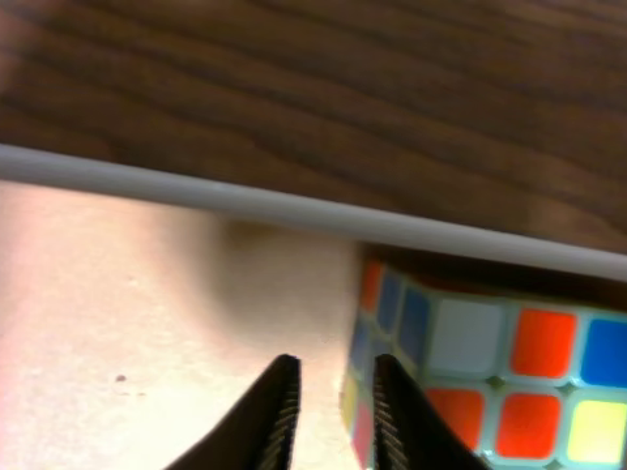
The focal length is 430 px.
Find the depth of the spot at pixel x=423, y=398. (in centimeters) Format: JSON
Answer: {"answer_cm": 7.4}
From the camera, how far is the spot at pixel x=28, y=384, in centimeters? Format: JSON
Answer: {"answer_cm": 13.4}
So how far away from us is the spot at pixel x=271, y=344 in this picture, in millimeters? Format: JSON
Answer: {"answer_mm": 143}
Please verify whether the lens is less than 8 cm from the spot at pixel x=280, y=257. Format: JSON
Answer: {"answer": false}
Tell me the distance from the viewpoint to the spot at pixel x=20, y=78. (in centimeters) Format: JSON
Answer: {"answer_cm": 13.1}
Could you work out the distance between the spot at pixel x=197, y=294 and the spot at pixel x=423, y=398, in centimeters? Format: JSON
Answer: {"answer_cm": 8.6}
